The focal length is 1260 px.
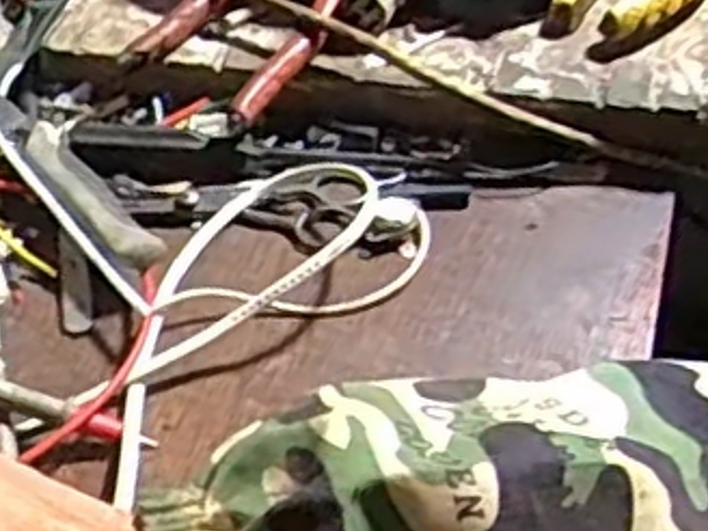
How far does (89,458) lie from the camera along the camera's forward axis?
16.94 inches

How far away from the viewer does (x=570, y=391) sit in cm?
36.2

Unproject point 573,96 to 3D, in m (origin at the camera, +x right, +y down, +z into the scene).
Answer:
(0.093, -0.072, 0.541)

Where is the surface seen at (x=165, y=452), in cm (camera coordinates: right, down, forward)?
(-6.5, 6.5, 43.3)

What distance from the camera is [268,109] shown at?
56.2cm

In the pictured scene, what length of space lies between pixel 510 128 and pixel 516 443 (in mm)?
234

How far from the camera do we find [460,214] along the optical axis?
1.740 feet

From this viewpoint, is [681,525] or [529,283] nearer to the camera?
[681,525]

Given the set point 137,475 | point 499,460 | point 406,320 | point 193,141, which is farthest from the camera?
point 193,141

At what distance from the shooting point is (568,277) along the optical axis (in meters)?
0.500

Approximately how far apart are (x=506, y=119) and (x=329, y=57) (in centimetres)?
8.6

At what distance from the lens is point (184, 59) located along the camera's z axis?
577mm

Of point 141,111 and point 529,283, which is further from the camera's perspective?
point 141,111

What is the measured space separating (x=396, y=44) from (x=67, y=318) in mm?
201

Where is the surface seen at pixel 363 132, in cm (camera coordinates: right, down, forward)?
(0.4, -5.9, 55.4)

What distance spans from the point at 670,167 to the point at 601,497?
243 mm

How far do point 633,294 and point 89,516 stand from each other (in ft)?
0.825

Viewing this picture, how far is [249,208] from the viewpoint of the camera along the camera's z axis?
0.527 meters

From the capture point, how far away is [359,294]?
0.496 meters

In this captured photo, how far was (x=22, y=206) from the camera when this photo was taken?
1.694 ft

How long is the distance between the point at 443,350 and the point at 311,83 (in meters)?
0.148

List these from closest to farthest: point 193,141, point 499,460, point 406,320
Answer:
point 499,460
point 406,320
point 193,141
